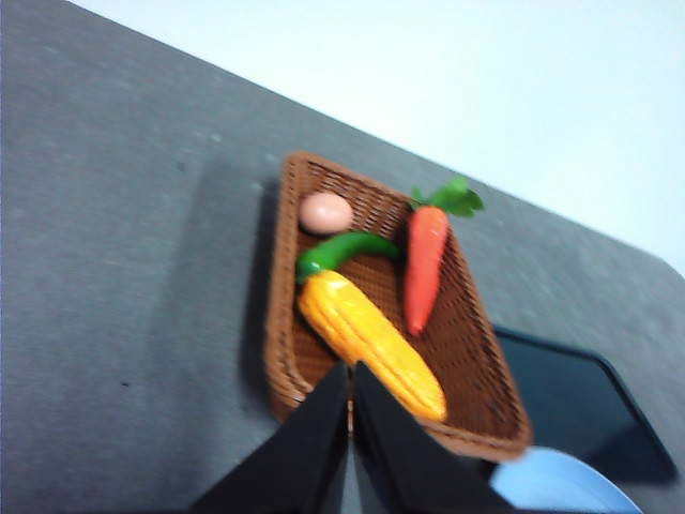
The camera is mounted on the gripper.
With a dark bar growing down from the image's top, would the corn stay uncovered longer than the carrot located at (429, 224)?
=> yes
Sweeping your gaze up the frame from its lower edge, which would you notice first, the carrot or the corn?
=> the corn
